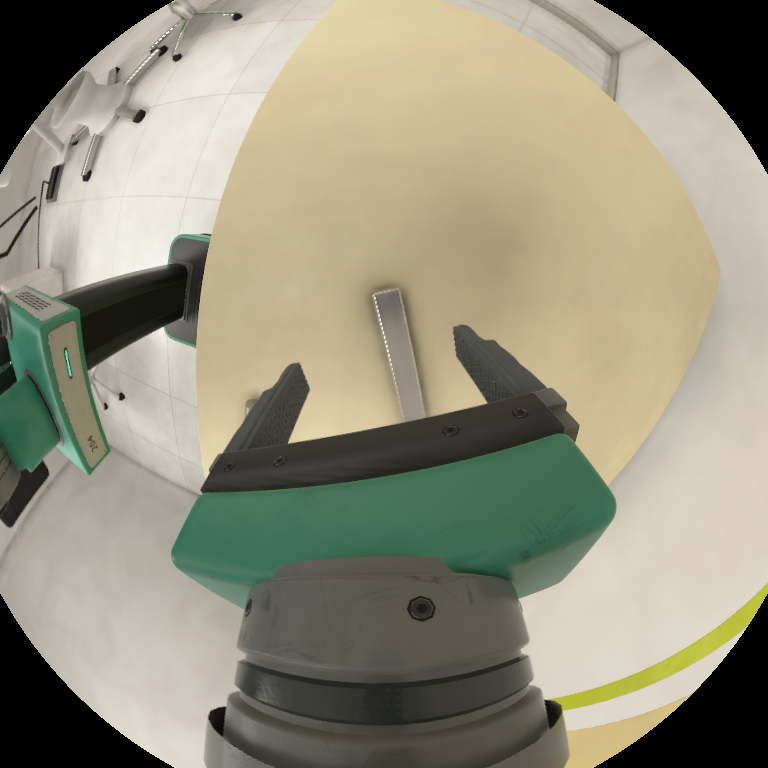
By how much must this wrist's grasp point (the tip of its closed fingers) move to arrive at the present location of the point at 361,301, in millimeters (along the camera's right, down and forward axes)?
(-19, -66, 73)

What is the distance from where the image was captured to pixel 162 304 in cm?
67.2

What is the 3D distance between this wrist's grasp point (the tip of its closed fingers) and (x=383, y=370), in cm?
11.0

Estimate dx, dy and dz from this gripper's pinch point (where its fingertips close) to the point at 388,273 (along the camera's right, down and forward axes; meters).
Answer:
(0.009, -0.092, 0.060)

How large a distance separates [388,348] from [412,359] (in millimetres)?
28

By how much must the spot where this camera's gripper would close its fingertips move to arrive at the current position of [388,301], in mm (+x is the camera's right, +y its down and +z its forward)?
(9, -62, 62)

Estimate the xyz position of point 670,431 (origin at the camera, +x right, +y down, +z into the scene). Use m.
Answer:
(0.752, 0.125, 0.387)

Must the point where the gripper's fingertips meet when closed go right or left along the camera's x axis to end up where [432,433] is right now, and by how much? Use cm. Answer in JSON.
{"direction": "right", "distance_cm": 1.7}

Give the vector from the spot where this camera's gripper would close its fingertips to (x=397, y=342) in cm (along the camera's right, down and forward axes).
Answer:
(1.8, -2.5, 8.2)

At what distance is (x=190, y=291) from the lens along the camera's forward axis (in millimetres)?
807

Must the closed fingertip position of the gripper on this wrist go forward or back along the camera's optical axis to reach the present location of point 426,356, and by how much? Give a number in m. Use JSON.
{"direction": "forward", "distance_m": 0.103}

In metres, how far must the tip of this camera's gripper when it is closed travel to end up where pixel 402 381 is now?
0.108

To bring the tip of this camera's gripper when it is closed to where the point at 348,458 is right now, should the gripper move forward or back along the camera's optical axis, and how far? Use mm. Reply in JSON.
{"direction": "back", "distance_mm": 117}

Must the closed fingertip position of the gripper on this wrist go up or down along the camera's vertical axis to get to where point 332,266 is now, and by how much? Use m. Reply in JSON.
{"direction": "up", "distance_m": 0.099}

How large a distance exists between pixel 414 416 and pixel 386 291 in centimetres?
14.9

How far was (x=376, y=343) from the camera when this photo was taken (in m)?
0.280

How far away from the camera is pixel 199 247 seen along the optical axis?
730 millimetres

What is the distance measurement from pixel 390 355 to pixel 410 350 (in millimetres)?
21

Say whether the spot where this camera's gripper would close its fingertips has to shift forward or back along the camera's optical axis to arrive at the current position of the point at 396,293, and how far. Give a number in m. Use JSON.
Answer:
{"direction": "forward", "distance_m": 0.059}

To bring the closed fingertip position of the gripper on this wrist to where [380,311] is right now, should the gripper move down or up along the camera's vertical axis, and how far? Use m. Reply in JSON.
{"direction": "up", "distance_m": 0.053}
